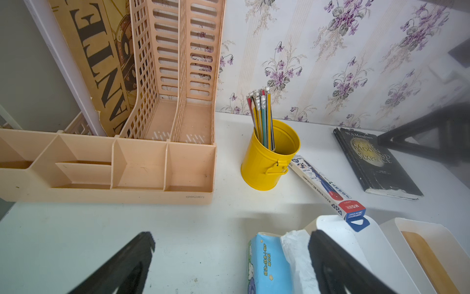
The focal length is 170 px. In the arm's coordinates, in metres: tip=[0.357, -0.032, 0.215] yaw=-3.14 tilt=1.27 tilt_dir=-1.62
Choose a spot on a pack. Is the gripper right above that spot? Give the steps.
Pack: pixel (270, 262)
Where the gripper would land: (206, 289)
Offset right in the picture ≈ 0.080 m
Offset up in the picture ≈ 0.023 m
Picture right, in the arm's axes = (cos(yaw), sin(yaw)) = (cos(-3.14), sin(-3.14)) = (-1.000, -0.002)
Picture up, in the arm's axes = (-sin(yaw), cos(yaw)) = (0.002, -1.000)
Move = offset right × picture right + offset up × picture up = 0.080 × (-1.000, -0.002) + 0.023 × (0.002, -1.000) = (-0.080, -0.023) m
New position = tip + move = (0.357, -0.032) + (-0.080, -0.023) = (0.277, -0.055) m
Distance to move = √((-0.080)² + (-0.023)²) = 0.083 m
Lined up (within 0.02 m)? 0.083 ≥ 0.02, so no
